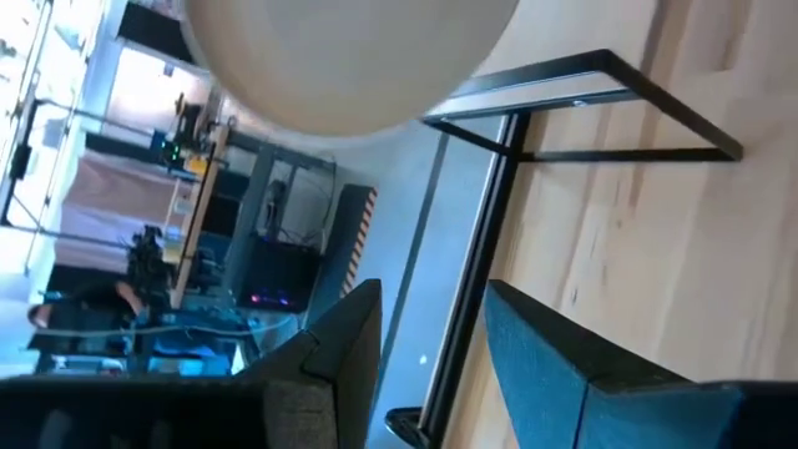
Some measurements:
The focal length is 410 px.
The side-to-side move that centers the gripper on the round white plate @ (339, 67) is 5 centimeters left.
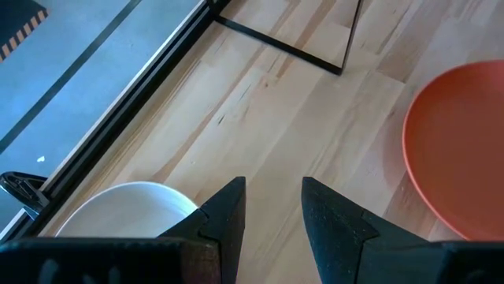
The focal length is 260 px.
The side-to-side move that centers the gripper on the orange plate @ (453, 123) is 21 centimeters right.
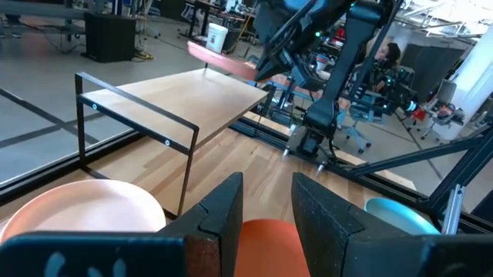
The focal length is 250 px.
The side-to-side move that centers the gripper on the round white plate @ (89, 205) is 26 centimeters left.
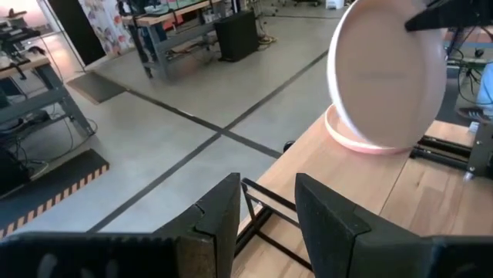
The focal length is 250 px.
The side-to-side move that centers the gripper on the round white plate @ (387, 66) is 17 centimeters right.
